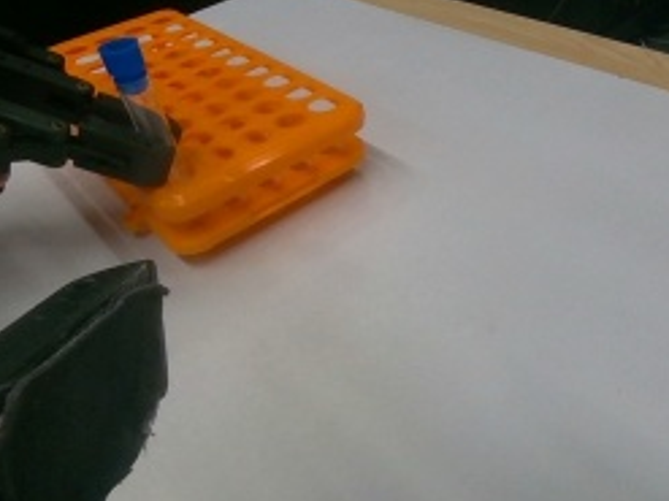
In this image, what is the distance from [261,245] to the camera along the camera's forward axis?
0.319 m

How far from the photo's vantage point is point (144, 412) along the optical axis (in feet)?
0.276

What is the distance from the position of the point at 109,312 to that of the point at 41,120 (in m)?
0.207

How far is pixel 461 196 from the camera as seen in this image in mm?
326

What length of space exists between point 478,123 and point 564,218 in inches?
4.25

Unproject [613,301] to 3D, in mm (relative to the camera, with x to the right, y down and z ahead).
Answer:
(126, 23, 255)

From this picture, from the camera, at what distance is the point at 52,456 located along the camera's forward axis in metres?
0.066

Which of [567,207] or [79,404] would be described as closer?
[79,404]

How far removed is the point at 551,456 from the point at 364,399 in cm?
7.5

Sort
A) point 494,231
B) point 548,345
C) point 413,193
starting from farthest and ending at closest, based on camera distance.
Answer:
point 413,193 > point 494,231 > point 548,345

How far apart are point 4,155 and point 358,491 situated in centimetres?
18.8

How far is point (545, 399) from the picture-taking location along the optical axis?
224mm

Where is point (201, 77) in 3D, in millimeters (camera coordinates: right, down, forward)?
(-82, -109, 377)

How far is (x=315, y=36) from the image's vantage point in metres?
0.522

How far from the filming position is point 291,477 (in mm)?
218

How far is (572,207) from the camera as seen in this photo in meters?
0.306

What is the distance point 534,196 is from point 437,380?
0.437 ft

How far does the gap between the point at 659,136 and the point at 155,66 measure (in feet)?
1.066

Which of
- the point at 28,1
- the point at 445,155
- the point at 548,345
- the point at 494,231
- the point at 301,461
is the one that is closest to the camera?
the point at 301,461

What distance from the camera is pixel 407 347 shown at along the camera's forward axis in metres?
0.254

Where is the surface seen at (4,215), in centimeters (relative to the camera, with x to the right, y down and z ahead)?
(-19.9, -2.1, 37.5)

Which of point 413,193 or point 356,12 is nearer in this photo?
point 413,193

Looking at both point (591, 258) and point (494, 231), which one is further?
point (494, 231)
